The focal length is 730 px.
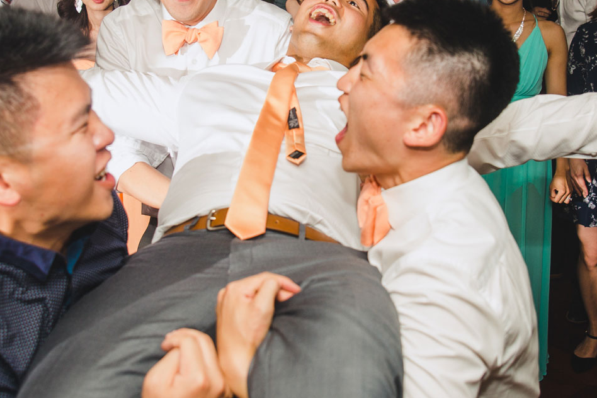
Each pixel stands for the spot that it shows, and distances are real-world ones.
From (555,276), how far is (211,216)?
3.03 meters

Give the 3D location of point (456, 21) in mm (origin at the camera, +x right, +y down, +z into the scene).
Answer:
(273, -307, 1219)

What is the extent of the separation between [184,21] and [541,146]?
4.32ft

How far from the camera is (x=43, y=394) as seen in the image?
3.34 ft

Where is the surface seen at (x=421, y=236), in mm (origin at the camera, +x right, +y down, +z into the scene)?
(205, 60, 1202)

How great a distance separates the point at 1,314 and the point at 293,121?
614mm

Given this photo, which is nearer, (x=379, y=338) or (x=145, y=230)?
(x=379, y=338)

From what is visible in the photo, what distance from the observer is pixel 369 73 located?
127cm

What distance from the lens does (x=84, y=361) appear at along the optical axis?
1.05 metres

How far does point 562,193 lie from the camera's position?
2859 mm

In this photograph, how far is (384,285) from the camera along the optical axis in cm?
120

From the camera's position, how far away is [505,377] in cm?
128

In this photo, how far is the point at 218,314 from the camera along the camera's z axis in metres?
1.11

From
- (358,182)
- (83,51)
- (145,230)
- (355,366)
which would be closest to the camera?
(355,366)

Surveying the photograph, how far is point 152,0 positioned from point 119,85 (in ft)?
3.19

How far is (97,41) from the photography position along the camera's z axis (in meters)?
2.93

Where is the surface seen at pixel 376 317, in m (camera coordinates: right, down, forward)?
(0.11, 0.16, 1.04)

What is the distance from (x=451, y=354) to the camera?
3.52 feet

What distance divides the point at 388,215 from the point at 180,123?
550mm

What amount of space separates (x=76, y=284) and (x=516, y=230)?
2006 mm

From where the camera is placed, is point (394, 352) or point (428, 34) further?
point (428, 34)

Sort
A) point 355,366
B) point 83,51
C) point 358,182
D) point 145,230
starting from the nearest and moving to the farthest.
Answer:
point 355,366, point 83,51, point 358,182, point 145,230

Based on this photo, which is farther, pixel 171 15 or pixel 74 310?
pixel 171 15
